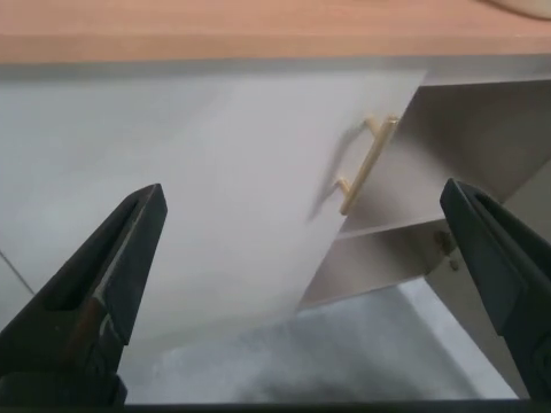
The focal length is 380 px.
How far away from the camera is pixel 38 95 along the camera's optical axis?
22.5 cm

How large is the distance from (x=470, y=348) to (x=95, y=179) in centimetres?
99.4

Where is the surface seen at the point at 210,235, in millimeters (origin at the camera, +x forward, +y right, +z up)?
(427, -74, -33)

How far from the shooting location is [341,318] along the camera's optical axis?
0.933m

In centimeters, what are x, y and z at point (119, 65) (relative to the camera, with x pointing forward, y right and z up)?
(22.6, -9.4, 8.5)

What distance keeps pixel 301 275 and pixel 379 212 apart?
0.174 meters

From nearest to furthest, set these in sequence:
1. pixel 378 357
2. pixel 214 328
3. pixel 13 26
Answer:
pixel 13 26 → pixel 214 328 → pixel 378 357

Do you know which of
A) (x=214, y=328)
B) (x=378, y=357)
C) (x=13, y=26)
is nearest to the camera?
(x=13, y=26)

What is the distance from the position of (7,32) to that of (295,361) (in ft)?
2.709

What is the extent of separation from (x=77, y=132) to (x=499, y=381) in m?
1.079

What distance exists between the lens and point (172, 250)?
0.427 metres

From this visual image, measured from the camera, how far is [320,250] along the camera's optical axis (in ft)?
1.889

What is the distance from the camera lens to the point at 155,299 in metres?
0.517

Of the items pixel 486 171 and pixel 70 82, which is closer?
pixel 70 82

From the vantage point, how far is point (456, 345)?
94.6 cm

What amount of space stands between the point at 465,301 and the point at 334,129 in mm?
662

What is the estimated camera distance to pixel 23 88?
21.8cm

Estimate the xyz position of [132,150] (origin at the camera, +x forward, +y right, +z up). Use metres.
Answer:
(0.287, -0.109, 0.043)

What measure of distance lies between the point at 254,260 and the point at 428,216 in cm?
34.3

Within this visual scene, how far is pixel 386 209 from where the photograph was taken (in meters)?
0.659

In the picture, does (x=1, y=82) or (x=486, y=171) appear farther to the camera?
(x=486, y=171)

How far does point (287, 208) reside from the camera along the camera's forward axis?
43.8 cm

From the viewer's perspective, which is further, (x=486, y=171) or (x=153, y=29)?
(x=486, y=171)
